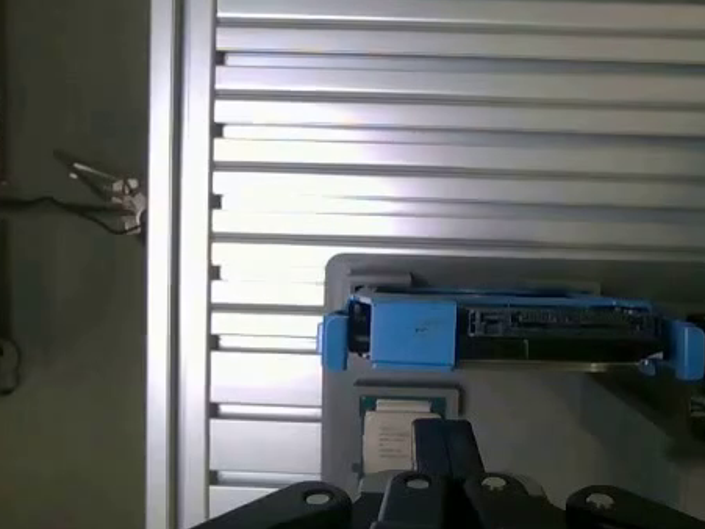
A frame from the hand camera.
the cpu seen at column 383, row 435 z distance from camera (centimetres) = 32.9
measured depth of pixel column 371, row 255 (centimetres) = 34.7
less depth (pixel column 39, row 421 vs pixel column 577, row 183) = pixel column 577, row 183
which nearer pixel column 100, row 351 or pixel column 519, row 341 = pixel column 519, row 341
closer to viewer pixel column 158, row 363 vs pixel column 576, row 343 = pixel column 576, row 343
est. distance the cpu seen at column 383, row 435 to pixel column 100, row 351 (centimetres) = 101.6
